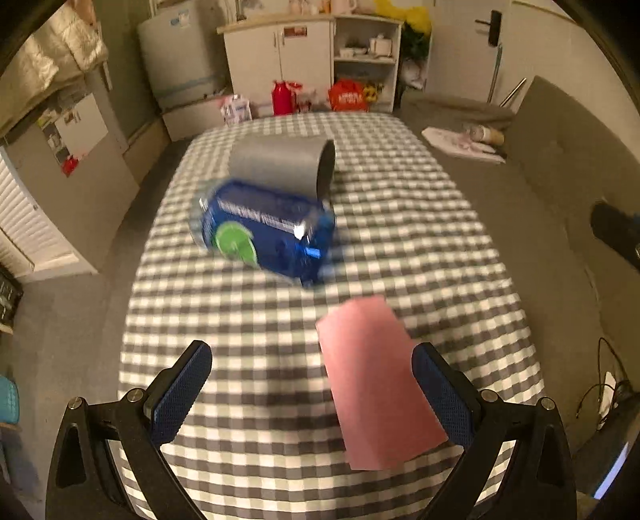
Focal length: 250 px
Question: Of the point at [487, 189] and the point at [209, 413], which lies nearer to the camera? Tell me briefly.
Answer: The point at [209, 413], I think.

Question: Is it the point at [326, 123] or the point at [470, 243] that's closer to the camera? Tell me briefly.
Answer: Looks like the point at [470, 243].

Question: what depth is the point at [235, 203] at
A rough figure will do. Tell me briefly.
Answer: 7 in.

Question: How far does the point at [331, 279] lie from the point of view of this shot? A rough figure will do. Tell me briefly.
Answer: The point at [331, 279] sits about 8 in away.

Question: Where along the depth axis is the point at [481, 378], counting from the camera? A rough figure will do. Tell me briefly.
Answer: 6 in from the camera.

